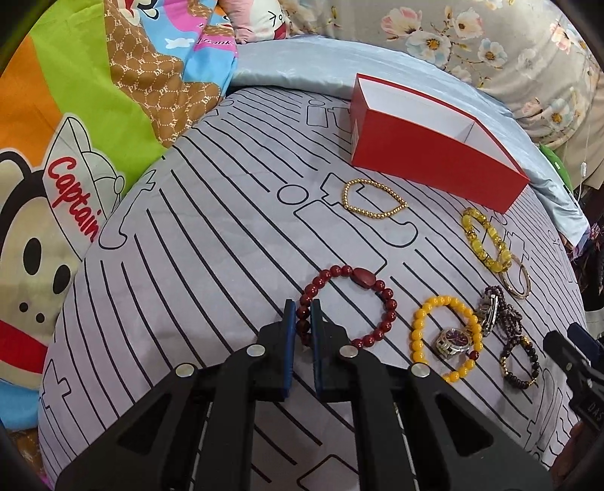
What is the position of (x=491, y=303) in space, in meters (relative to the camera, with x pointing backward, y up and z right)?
(-0.135, -0.046, 0.150)

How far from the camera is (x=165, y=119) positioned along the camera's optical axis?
27.8 centimetres

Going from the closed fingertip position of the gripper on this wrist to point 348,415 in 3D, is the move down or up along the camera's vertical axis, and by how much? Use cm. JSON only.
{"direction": "down", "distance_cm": 5.9}

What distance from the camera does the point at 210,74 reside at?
0.976 ft

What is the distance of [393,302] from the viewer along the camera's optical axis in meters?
0.138

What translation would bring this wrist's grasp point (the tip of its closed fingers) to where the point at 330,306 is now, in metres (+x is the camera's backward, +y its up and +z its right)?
(-0.008, -0.003, 0.018)

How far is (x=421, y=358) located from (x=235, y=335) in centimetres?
11.4

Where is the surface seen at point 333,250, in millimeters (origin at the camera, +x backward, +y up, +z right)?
(-162, -4, 22)

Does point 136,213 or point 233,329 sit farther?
point 136,213

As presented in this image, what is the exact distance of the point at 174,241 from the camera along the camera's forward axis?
151 millimetres

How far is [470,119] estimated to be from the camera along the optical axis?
0.911 ft

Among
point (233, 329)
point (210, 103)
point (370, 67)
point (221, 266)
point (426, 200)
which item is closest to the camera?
point (233, 329)

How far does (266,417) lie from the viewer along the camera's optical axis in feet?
0.320

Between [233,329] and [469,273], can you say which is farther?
[469,273]

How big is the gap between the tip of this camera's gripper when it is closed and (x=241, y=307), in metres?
0.036

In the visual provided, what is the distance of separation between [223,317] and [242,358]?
66 millimetres

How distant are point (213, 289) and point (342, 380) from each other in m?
0.100

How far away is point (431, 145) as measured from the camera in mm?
182

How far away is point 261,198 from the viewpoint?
18.2cm

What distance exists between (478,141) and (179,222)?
434mm

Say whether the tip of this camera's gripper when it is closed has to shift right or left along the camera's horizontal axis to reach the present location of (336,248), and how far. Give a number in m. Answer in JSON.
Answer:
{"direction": "right", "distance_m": 0.024}

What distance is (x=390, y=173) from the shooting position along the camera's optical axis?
22.2 cm

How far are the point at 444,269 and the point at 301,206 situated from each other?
0.128m

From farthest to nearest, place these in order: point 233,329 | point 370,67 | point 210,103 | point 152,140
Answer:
point 370,67 → point 210,103 → point 152,140 → point 233,329

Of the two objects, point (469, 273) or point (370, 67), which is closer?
point (469, 273)

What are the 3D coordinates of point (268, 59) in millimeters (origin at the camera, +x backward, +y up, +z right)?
(-383, 406, -74)

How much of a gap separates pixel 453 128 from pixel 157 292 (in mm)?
463
